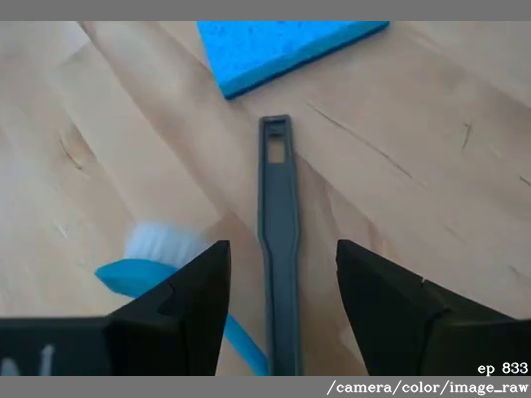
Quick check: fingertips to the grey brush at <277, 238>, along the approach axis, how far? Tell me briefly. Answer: Something like 4.2 centimeters.
